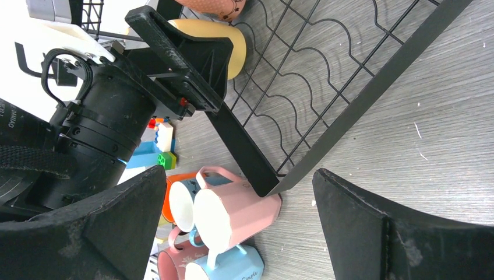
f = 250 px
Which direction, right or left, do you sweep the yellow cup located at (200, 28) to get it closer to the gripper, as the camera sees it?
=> Right.
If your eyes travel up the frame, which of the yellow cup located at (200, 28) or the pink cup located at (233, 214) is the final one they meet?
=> The yellow cup.
